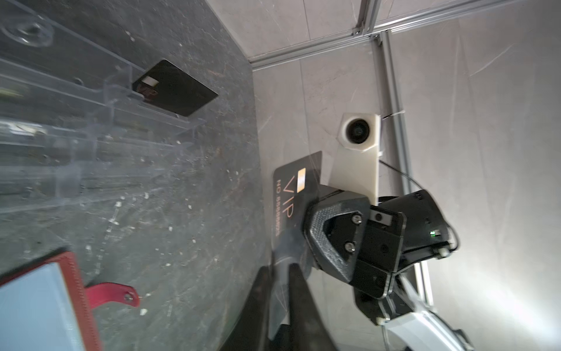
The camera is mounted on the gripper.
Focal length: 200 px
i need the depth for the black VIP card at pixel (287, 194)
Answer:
about 0.104 m
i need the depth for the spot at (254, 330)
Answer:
about 0.060 m
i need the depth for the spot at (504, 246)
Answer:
about 0.569 m
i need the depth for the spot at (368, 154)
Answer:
about 0.173 m
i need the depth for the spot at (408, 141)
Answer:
about 0.637 m
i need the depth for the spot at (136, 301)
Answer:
about 0.193 m
